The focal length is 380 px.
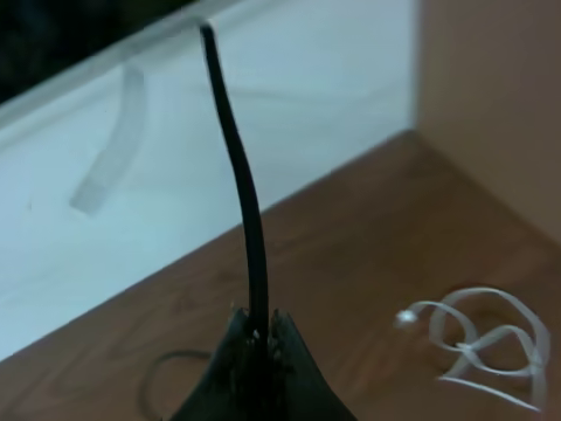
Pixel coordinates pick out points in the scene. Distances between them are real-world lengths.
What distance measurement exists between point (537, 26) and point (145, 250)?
633mm

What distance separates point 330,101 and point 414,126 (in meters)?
0.233

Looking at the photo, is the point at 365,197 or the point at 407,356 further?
the point at 365,197

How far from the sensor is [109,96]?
453 millimetres

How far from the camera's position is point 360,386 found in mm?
536

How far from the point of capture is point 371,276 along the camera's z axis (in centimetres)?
62.5

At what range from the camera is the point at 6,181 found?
1.490 ft

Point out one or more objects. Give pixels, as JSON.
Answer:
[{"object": "white cable", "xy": [490, 339]}, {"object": "thin black strand", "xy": [246, 200]}]

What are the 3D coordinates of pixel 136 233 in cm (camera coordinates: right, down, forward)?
(-24.2, 3.8, 61.9)

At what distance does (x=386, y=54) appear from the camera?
634 millimetres

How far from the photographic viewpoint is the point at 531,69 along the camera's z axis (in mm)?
480

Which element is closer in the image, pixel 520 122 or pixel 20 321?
pixel 520 122

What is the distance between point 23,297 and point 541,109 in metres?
0.801

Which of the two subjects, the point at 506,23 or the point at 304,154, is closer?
the point at 506,23

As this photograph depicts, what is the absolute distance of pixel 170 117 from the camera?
0.510 m

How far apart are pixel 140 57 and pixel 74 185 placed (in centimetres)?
19.9

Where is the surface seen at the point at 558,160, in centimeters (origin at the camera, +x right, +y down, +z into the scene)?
(36.1, -6.5, 51.9)

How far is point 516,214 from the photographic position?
2.096 feet
